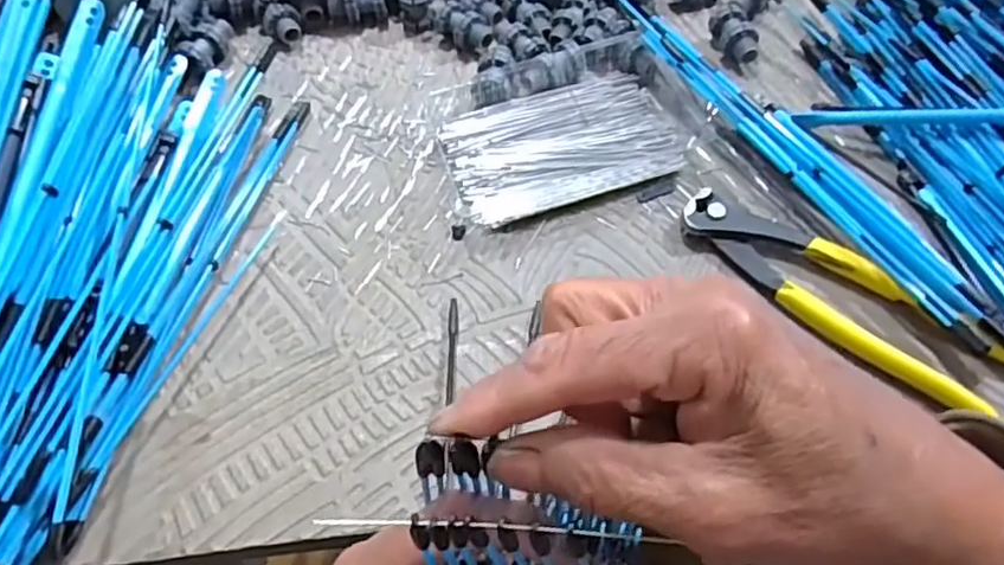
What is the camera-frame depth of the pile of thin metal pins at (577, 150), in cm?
42.1
